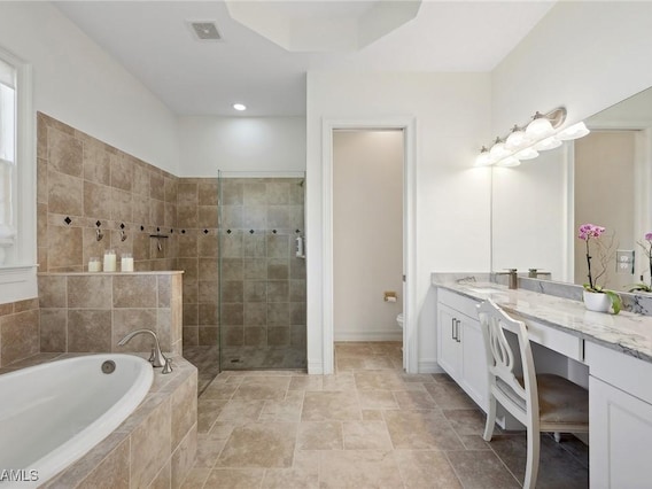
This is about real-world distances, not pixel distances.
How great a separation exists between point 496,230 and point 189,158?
3454 mm

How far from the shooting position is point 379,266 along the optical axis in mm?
3607

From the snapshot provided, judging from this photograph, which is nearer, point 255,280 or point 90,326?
point 90,326

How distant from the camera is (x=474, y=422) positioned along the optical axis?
75.2 inches

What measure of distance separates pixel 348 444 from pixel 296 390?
0.74 metres

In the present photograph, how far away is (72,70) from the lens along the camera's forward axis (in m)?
2.03

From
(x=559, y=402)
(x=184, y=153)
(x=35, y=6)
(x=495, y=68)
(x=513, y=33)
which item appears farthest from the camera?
(x=184, y=153)

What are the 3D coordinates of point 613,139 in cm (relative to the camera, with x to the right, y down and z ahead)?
(159, -58, 161)

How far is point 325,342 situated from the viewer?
2623mm

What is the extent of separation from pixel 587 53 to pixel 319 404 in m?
2.86

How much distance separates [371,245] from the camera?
3.61 metres

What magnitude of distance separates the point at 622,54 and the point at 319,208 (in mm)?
2072

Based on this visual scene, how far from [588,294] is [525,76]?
5.66 feet

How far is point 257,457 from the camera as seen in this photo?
1612 mm

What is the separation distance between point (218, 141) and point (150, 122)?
0.75 meters

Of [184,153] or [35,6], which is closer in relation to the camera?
[35,6]

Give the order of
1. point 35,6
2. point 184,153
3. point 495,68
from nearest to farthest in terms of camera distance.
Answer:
point 35,6, point 495,68, point 184,153

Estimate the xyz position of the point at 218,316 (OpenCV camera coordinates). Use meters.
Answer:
(-1.19, 0.79, 3.23)

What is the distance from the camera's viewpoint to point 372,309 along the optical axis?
141 inches

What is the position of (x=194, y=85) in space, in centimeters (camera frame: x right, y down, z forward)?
(-128, -155, 285)

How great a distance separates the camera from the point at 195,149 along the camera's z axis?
358cm

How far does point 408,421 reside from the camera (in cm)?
192
